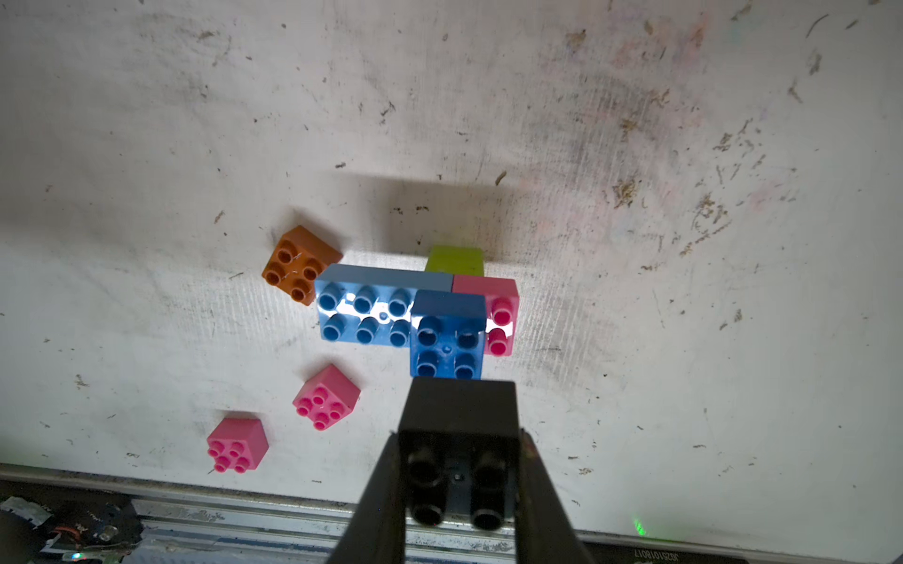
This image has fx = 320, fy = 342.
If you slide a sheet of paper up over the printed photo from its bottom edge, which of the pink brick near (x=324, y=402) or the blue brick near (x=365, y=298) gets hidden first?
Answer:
the pink brick
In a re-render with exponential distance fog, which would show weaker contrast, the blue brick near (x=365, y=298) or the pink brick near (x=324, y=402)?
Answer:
the pink brick
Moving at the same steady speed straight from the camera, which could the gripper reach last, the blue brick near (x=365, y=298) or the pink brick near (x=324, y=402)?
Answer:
the pink brick
